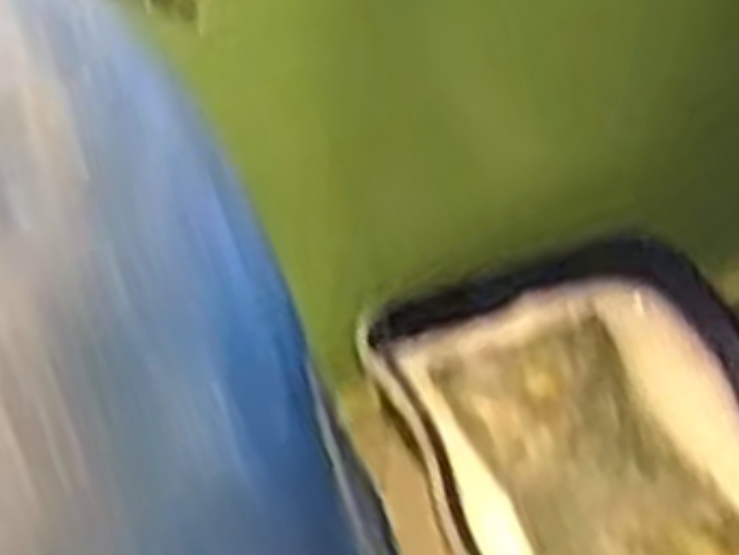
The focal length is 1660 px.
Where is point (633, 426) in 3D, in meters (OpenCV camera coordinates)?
(0.117, 0.066, 0.737)

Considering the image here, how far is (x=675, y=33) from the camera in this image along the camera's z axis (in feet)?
3.432

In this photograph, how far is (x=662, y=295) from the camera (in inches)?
29.93

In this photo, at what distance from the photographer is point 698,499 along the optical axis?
2.294 ft

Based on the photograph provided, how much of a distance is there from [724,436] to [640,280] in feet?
0.273

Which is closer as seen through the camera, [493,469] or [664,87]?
[493,469]

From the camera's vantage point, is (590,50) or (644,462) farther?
(590,50)

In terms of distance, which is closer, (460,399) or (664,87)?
(460,399)

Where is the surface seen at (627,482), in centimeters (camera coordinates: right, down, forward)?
(11.0, 8.7, 71.0)

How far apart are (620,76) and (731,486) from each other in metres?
0.404

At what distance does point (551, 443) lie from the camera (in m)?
0.729

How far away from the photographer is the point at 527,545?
26.91 inches

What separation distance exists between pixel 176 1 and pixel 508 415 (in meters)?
0.486

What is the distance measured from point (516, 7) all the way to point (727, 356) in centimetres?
41.3

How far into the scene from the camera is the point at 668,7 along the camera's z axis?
1.040m

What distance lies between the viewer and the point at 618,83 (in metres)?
1.057

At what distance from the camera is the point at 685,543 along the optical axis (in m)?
0.684

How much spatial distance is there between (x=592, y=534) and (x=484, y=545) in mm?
45

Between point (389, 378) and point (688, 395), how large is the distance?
0.440ft

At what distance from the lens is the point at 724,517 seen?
688 mm

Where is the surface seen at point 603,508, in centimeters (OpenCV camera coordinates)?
(9.8, 9.7, 70.0)
